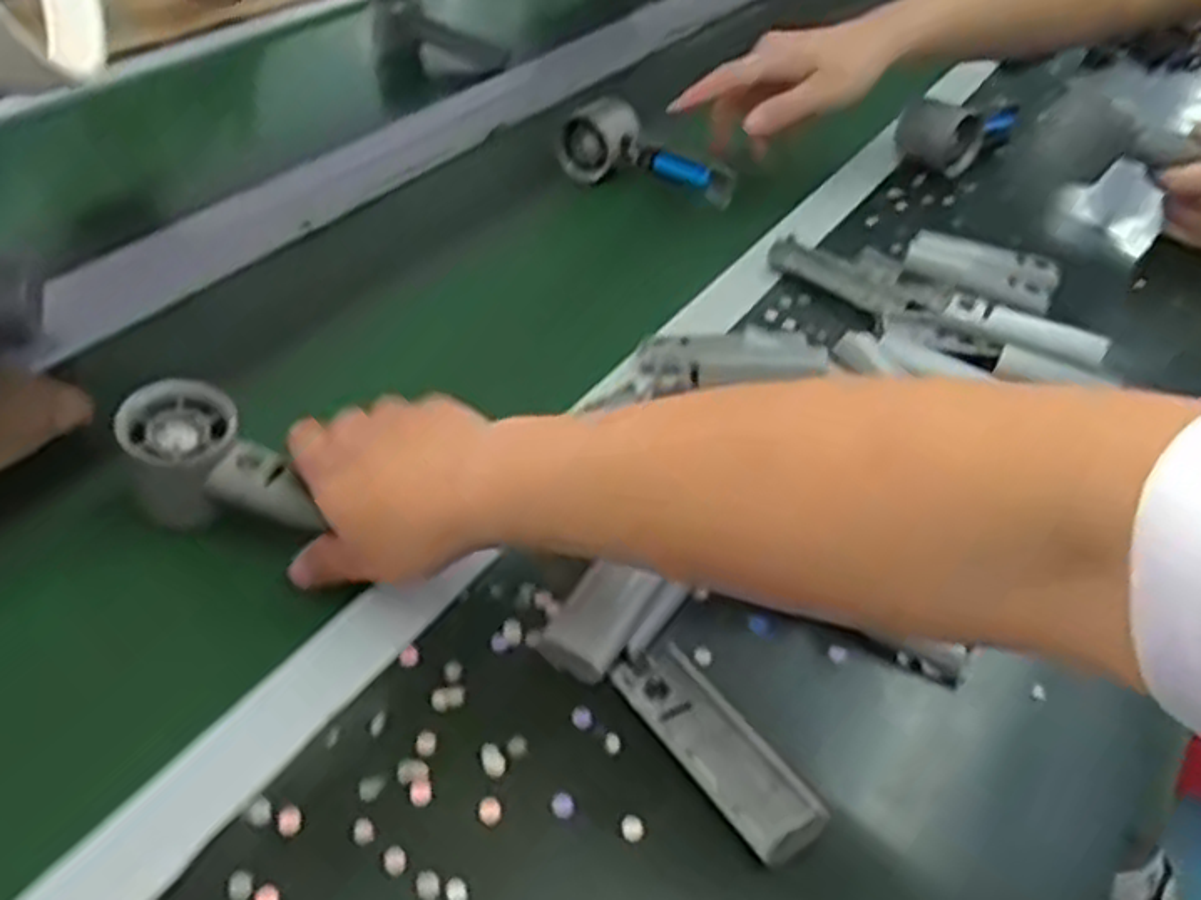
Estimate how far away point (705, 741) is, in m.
0.426
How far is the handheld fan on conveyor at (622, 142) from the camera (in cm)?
89.5
